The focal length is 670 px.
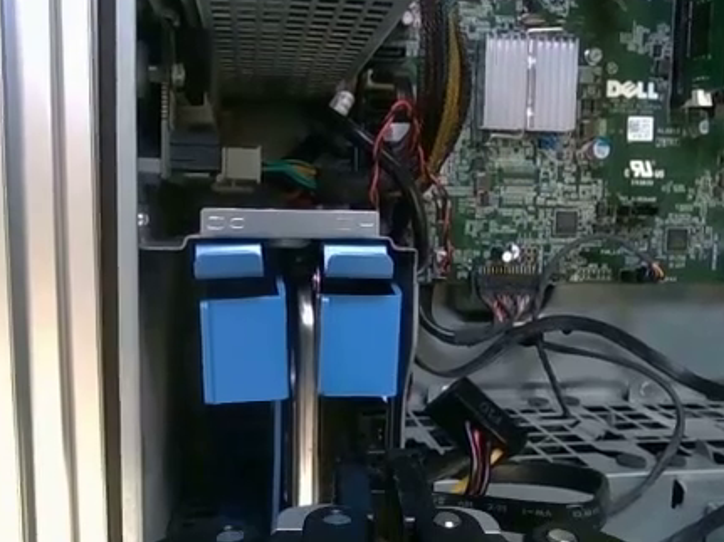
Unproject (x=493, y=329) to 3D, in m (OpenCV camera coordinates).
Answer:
(0.060, 0.027, 0.312)

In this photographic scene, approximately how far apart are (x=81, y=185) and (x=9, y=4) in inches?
3.37

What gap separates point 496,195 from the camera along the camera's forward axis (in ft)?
1.030

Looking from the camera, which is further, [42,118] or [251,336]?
[42,118]

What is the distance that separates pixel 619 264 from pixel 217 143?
227 mm

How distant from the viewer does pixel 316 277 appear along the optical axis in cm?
17.1

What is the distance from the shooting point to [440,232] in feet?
1.020

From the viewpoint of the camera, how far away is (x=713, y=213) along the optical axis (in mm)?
338

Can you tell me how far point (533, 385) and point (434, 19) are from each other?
18.6 centimetres

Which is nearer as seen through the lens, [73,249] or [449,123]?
[449,123]

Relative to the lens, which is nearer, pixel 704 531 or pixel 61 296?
pixel 704 531

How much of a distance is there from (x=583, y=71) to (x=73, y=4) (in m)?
0.236

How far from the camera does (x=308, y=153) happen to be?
299mm

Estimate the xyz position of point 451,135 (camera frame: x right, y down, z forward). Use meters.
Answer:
(0.032, -0.050, 0.247)

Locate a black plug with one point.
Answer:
(474, 427)

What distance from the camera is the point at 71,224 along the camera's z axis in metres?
0.298

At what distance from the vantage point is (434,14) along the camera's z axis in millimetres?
234

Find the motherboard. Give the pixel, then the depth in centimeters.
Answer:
(629, 114), 32.3 centimeters

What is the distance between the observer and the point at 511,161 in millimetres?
314

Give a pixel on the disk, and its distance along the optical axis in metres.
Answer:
[306,416], 0.174 metres
